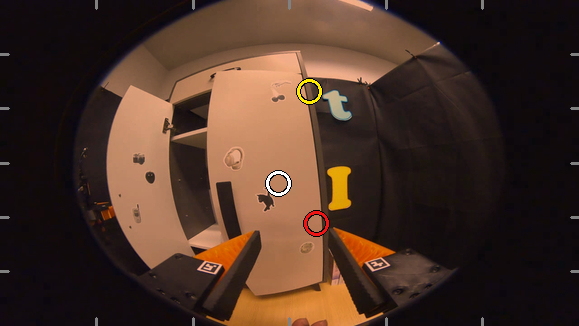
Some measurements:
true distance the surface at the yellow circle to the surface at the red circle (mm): 422
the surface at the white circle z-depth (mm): 344
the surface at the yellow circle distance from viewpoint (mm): 371
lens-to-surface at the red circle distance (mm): 351
